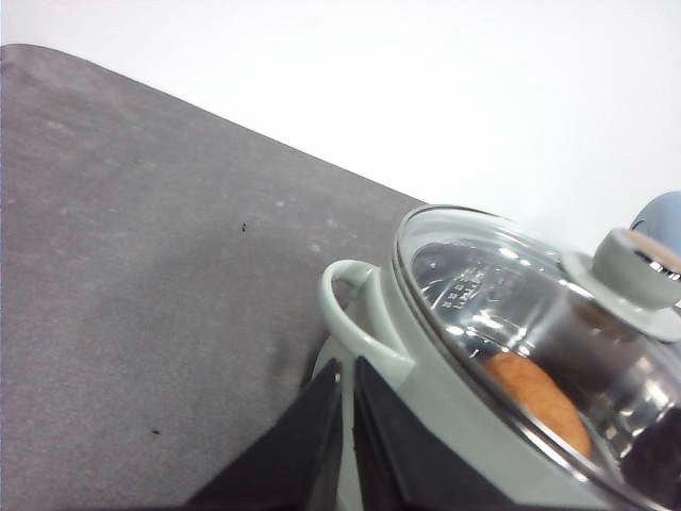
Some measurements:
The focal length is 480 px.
Question: Range to the steamer at <468, 426>?
Answer: About 19.3 centimetres.

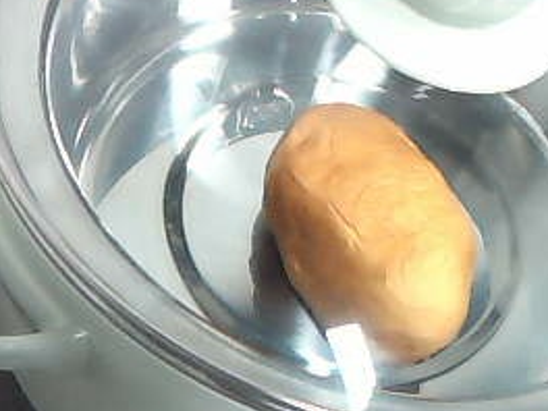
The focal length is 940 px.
Question: Range to the potato at <370, 229>?
Answer: About 29.2 centimetres.

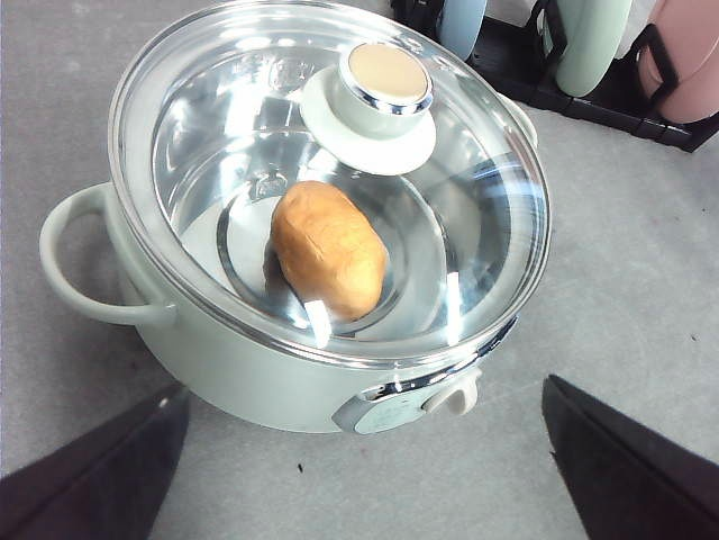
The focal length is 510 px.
Question: Range to pixel <381, 270>?
Answer: About 30.8 centimetres.

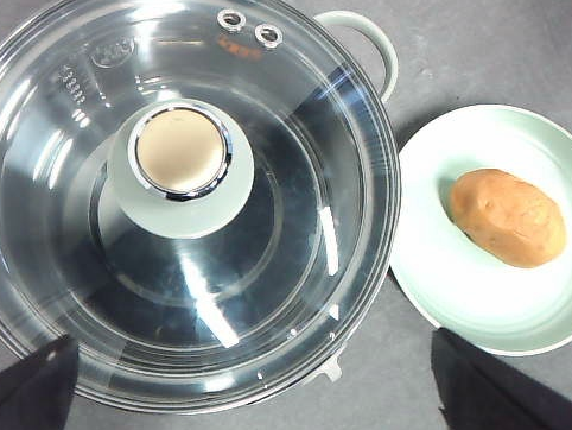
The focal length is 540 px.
Question: Range to pixel <518, 12>?
Answer: About 51.4 centimetres.

